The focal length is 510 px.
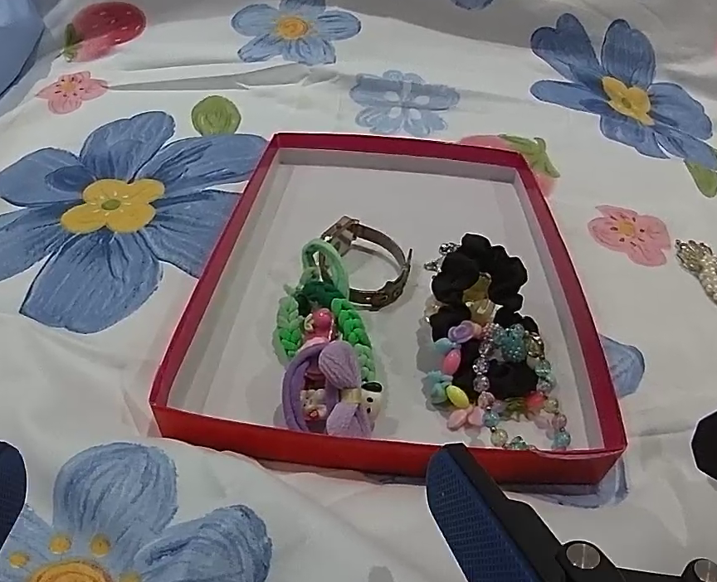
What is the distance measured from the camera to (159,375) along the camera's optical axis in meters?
0.21

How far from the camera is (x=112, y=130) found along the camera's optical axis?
0.43 m

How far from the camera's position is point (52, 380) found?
0.21m

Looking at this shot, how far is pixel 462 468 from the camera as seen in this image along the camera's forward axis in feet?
0.34

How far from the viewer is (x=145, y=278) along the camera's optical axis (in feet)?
0.97

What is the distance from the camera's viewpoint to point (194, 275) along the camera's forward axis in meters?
0.30

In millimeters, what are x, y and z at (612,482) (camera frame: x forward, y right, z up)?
(209, 125, -86)

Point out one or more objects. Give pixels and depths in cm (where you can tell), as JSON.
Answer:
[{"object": "watch", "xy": [374, 260], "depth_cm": 32.9}, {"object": "coloured bead bracelet", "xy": [514, 400]}, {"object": "green braided band", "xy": [353, 325]}, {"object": "shallow red box", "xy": [361, 190], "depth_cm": 39.4}]

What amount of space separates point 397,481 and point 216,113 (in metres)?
0.40

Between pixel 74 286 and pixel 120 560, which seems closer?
pixel 120 560

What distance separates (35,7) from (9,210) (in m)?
0.40

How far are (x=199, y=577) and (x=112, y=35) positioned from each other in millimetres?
626

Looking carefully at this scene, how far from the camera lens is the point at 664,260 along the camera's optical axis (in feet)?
1.14

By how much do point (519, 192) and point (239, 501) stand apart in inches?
13.10

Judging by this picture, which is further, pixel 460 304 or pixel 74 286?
pixel 74 286

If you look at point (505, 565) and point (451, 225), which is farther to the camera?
point (451, 225)

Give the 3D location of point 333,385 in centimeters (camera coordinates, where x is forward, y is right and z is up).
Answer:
(21.8, -1.0, -4.0)

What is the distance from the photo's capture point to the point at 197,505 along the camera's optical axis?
0.520ft
